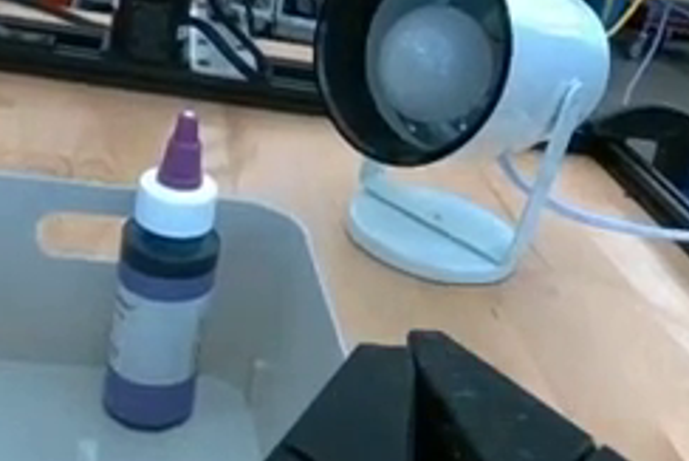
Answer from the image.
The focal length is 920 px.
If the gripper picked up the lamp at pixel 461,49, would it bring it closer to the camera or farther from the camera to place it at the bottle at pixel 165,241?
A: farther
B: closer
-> B
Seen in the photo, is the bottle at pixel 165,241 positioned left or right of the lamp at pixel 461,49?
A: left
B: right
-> A
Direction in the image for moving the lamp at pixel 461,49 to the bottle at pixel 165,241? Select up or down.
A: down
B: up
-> A
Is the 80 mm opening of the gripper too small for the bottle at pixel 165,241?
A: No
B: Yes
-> A
